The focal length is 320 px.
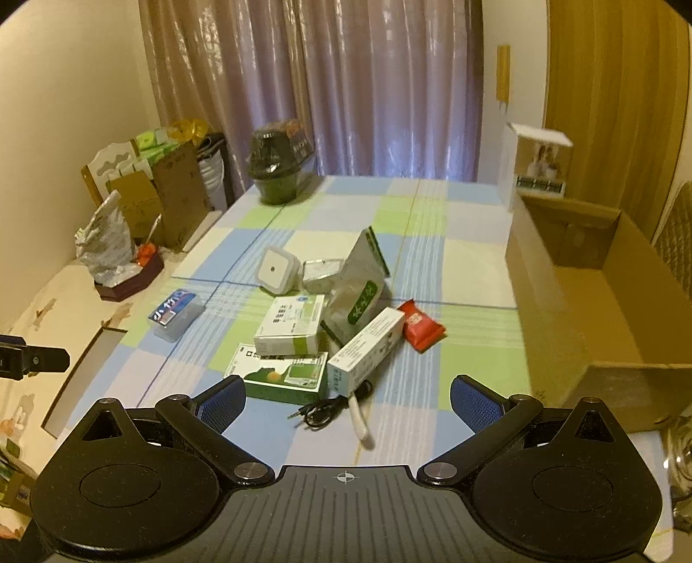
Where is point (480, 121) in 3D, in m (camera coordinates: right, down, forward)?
(0.662, -0.869, 1.304)

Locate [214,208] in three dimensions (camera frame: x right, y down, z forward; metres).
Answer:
(-0.716, -0.507, 1.643)

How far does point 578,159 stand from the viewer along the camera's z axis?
626 millimetres

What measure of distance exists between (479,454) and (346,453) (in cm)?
27.2

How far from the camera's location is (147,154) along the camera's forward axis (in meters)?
1.078

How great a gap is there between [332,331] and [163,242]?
1.159m

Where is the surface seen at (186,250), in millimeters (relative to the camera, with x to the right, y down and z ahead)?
(-670, -211, 1249)

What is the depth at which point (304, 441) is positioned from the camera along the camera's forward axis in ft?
1.041

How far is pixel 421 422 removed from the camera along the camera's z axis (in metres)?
0.323

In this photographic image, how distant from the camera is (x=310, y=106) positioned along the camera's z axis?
140.0 centimetres

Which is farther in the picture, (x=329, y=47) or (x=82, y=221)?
(x=82, y=221)

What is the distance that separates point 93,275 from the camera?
3.157 ft

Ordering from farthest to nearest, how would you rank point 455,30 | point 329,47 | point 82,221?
point 82,221, point 329,47, point 455,30

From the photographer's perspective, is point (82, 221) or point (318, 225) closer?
point (318, 225)

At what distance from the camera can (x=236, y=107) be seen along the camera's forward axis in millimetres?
1469

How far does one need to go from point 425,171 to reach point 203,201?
3.790 feet

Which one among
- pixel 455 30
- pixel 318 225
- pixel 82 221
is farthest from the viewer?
pixel 82 221

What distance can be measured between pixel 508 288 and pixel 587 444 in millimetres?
460

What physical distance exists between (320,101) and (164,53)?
106.6 cm

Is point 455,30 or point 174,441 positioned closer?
point 174,441

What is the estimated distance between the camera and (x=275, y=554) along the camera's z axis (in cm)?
3.7

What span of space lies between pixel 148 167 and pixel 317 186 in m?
0.753

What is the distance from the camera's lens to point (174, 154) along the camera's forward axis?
3.795 ft
